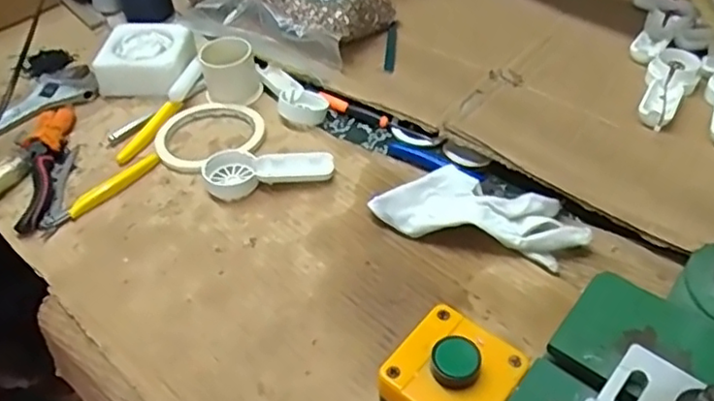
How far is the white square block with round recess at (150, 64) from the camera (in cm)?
65.8
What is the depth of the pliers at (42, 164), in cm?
58.1
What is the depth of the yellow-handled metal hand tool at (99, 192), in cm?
56.3
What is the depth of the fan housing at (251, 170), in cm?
56.4
